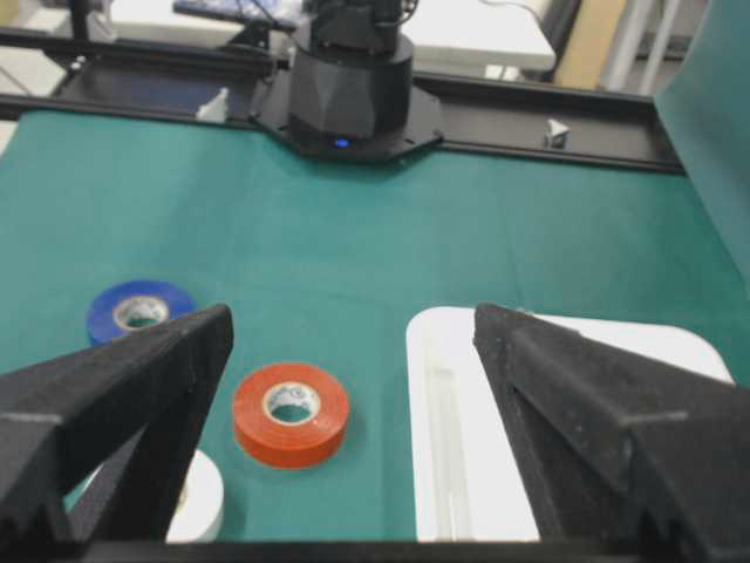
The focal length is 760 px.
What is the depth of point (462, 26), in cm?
130.9
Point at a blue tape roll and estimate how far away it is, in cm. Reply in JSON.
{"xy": [138, 304], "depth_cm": 53.1}
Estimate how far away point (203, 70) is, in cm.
88.6
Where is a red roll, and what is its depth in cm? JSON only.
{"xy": [290, 409], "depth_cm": 49.3}
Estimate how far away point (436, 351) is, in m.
0.523
